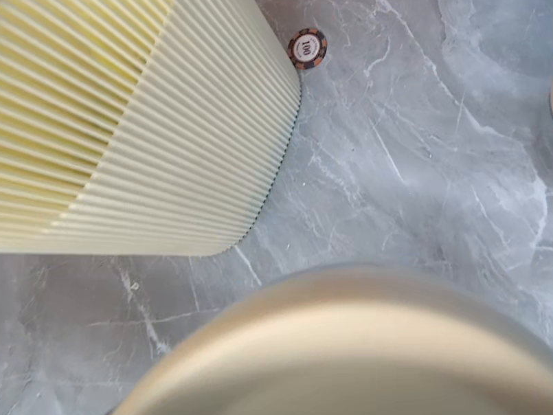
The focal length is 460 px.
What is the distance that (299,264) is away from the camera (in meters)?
0.41

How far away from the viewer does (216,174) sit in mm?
346

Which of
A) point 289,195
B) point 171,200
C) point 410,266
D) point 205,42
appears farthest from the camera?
point 289,195

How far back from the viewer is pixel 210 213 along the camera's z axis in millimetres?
364

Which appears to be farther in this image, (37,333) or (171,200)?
(37,333)

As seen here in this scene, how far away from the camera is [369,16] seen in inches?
16.59

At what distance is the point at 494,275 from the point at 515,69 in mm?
163

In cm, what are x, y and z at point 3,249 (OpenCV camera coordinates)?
(-13.2, 1.7, 26.4)

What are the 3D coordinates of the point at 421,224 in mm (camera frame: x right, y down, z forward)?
(121, 13, 371)

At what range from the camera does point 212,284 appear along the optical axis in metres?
0.44

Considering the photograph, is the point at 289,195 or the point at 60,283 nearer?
the point at 289,195

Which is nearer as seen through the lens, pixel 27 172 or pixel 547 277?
pixel 27 172

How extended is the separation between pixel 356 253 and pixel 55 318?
0.996ft

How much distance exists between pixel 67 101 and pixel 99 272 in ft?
1.01

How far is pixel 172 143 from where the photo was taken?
28.8 cm

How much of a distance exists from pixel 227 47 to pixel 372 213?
17.6 cm

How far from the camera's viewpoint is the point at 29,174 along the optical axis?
0.22 m

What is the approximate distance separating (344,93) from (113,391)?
0.32 m

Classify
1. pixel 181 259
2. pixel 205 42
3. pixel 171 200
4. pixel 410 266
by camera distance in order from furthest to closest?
pixel 181 259, pixel 410 266, pixel 171 200, pixel 205 42

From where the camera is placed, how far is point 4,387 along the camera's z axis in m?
0.52

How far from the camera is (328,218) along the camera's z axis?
406 mm

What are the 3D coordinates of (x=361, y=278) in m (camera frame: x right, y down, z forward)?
(0.012, 0.009, 0.061)

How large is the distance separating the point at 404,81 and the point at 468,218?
0.13m
